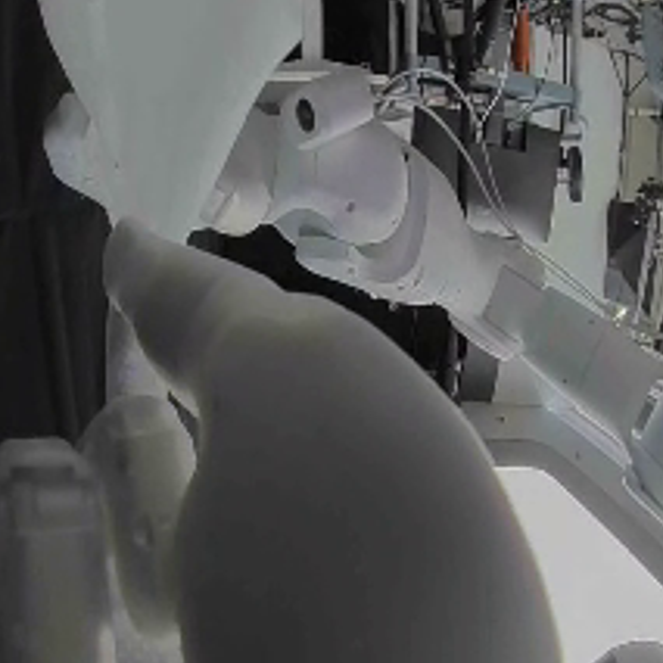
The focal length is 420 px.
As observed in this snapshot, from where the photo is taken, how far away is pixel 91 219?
3.259 feet

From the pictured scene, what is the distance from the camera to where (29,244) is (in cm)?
72.0

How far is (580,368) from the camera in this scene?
475 millimetres

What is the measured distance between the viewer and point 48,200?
2.569ft

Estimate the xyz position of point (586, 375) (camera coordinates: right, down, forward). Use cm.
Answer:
(30.7, 3.2, 46.9)

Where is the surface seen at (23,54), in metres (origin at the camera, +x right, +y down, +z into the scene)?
(-0.577, -0.481, 0.630)

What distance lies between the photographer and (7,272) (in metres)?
0.649

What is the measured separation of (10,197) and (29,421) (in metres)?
0.395

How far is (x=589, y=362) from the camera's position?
1.548 ft

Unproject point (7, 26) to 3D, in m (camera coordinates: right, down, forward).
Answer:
(-0.568, -0.503, 0.567)

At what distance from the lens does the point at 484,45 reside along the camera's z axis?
2.463 feet

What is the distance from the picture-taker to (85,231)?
0.969 m

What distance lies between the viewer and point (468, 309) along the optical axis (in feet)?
1.572
